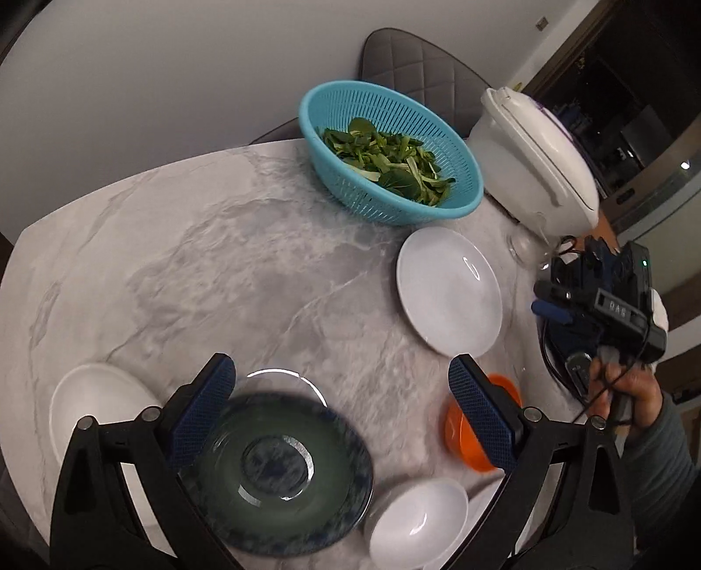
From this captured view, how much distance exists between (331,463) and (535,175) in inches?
19.40

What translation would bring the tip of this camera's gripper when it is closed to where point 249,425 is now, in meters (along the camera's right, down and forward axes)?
(-0.073, 0.078, 0.055)

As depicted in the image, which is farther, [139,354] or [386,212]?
[386,212]

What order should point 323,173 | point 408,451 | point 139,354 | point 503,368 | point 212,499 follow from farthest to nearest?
point 503,368
point 323,173
point 408,451
point 139,354
point 212,499

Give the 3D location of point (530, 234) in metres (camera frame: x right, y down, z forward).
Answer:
(0.360, -0.095, 0.419)

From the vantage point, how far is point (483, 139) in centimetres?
40.6

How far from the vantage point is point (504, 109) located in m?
0.320

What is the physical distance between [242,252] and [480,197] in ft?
0.963

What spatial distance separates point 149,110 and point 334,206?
579 mm

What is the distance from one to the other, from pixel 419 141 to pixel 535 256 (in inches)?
12.12

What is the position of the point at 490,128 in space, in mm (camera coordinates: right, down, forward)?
(271, -285, 379)

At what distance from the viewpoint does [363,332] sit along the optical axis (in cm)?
26.8

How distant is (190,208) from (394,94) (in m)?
0.326

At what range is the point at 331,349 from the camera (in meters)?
0.251

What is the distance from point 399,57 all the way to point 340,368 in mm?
835

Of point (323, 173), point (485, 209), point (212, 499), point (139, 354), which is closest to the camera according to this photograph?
point (212, 499)

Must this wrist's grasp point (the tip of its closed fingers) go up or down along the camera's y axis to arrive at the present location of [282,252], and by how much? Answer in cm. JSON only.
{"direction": "up", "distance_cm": 6.7}

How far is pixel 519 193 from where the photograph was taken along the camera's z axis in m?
0.388

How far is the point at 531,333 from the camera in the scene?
1.204ft

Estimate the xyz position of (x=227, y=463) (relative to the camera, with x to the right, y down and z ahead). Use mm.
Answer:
(-94, 148, 172)

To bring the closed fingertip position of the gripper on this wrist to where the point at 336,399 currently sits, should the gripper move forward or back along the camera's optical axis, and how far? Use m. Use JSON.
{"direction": "forward", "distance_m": 0.104}

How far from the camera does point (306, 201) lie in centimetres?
30.2

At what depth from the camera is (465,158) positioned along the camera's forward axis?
350 mm

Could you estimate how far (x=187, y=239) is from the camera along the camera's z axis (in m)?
0.238

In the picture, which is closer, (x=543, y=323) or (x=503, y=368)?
(x=503, y=368)

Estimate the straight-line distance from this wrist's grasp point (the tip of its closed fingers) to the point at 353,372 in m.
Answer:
0.130

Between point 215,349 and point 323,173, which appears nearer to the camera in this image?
point 215,349
